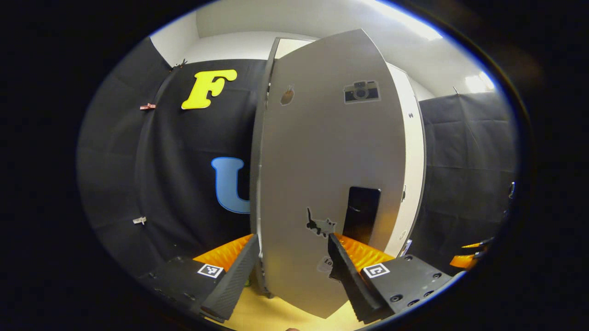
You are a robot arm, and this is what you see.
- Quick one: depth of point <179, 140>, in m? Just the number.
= 0.574
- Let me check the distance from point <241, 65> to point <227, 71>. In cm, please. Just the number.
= 9.4
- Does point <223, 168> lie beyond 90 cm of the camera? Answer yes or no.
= no
